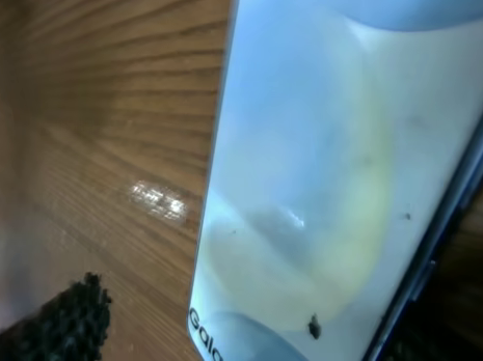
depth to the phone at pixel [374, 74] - 7.6 cm.
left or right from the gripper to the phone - Right.
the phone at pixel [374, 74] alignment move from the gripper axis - Right: 3.0 cm / up: 6.0 cm.
